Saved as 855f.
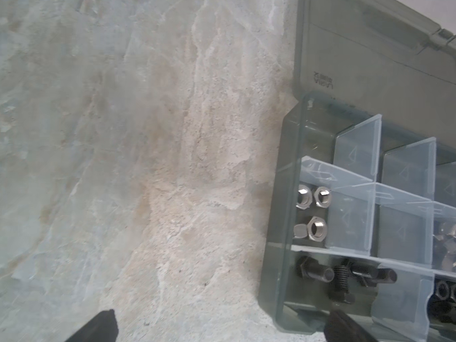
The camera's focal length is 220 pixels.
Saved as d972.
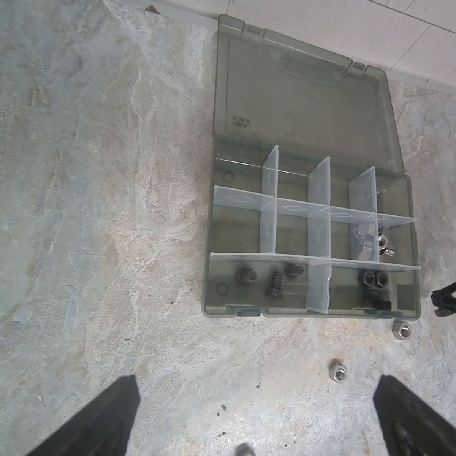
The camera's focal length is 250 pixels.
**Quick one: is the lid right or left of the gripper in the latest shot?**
right

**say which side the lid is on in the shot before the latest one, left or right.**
right

